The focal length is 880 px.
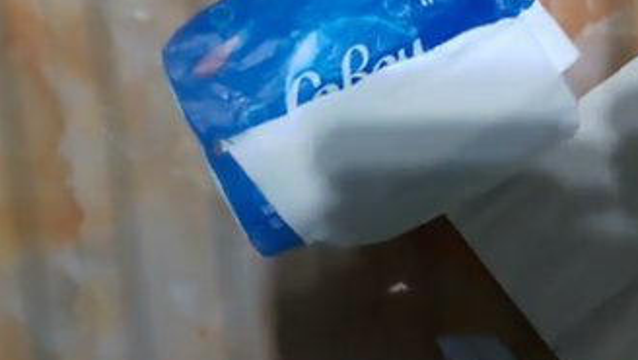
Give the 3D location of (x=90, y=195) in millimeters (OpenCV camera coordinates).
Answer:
(-104, 7, 402)

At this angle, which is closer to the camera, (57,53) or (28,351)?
(57,53)

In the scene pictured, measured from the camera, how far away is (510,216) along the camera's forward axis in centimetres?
40.0

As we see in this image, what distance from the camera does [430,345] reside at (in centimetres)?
41.3

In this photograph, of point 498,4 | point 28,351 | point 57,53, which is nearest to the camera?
point 498,4

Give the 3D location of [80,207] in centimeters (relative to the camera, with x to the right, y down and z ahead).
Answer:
(-10.9, 1.2, 40.3)

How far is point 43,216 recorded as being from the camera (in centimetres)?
40.4

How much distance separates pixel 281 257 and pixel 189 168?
0.059 m

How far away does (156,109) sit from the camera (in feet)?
1.291

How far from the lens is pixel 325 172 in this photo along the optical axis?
351mm

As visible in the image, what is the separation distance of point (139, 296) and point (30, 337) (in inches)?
2.17

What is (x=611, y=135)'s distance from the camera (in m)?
0.392

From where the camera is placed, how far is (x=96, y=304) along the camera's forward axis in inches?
16.21

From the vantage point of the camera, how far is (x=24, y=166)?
0.400m

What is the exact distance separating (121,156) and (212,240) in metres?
0.056

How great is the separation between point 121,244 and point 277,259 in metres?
0.072

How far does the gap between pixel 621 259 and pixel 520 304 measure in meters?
0.050

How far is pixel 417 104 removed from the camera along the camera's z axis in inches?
13.65

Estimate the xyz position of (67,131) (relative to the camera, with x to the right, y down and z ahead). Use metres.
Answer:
(-0.113, -0.022, 0.396)

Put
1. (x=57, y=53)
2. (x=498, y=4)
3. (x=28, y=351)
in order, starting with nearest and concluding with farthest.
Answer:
1. (x=498, y=4)
2. (x=57, y=53)
3. (x=28, y=351)

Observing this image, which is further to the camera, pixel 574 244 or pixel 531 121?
pixel 574 244

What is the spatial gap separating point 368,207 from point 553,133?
0.263 ft
